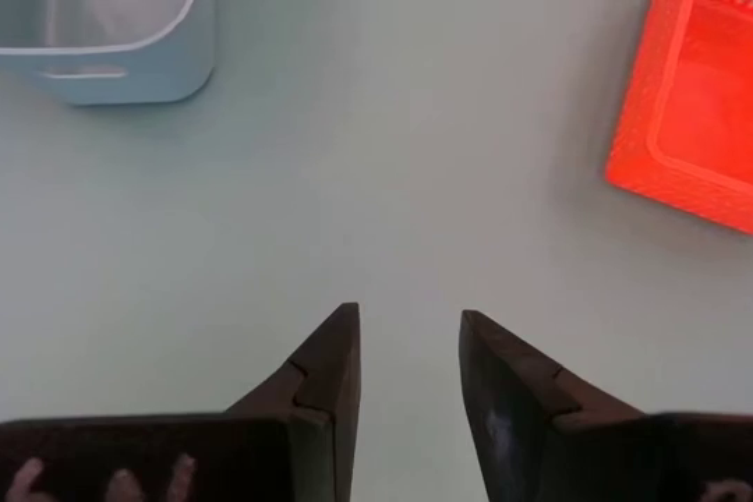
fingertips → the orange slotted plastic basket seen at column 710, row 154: 23.3cm
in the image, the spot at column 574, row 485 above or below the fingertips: below
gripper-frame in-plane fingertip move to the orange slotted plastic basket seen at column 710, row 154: right: 17.5cm, up: 2.1cm
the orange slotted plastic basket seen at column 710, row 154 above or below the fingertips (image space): above
